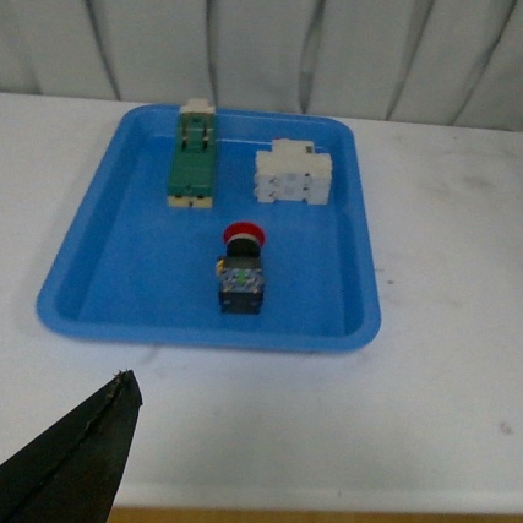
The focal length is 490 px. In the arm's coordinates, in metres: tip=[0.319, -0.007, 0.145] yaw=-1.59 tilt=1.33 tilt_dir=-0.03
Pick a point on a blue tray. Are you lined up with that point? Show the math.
Blue tray: at (127, 271)
Where the gripper would land if lowered vertically: below the picture
Error right in the picture: about -0.131 m
Error up in the picture: about 0.257 m
Picture right, in the arm's axes = (cos(yaw), sin(yaw)) = (cos(-1.59), sin(-1.59)) = (-0.019, -1.000)
Picture up, in the arm's axes = (-sin(yaw), cos(yaw)) = (1.000, -0.019)
Move = error right * picture right + error up * picture up = -0.131 * (-0.019, -1.000) + 0.257 * (1.000, -0.019) = (0.259, 0.126) m
Target = tip + move = (0.319, -0.007) + (0.259, 0.126) = (0.578, 0.119) m
Length of the move = sqrt(0.259^2 + 0.126^2) = 0.288 m
Lined up (within 0.02 m)? 0.288 >= 0.02, so no
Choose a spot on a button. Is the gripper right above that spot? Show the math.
Button: at (243, 271)
Where the gripper would land if lowered vertically: below the picture
Error right in the picture: about -0.027 m
Error up in the picture: about 0.233 m
Picture right, in the arm's axes = (cos(yaw), sin(yaw)) = (cos(-1.59), sin(-1.59)) = (-0.019, -1.000)
Picture up, in the arm's axes = (-sin(yaw), cos(yaw)) = (1.000, -0.019)
Move = error right * picture right + error up * picture up = -0.027 * (-0.019, -1.000) + 0.233 * (1.000, -0.019) = (0.234, 0.023) m
Target = tip + move = (0.319, -0.007) + (0.234, 0.023) = (0.553, 0.016) m
Length of the move = sqrt(0.234^2 + 0.023^2) = 0.235 m
Lined up (within 0.02 m)? 0.235 >= 0.02, so no
